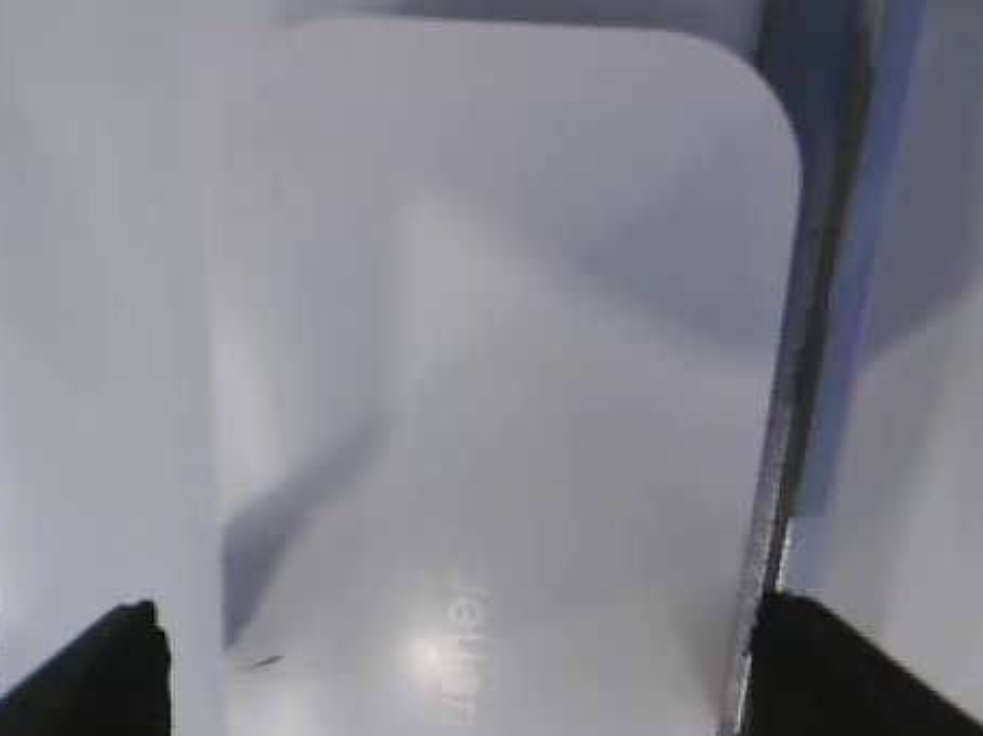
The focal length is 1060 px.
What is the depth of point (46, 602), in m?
0.18
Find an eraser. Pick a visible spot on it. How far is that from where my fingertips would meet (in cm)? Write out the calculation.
Where the fingertips would meet: at (453, 666), depth ≈ 12.1 cm
Eraser: at (503, 505), depth ≈ 11.9 cm
Forward = object depth − fingertip depth = 11.9 − 12.1 = -0.2 cm
Right of the fingertips ≈ 0.6 cm
Down from the fingertips ≈ -1.8 cm
Straight-line distance = √(forward² + right² + down²) = √((-0.2)² + 0.6² + (-1.8)²) = 1.9 cm
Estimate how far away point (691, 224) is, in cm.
10.8
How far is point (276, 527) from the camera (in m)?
0.12
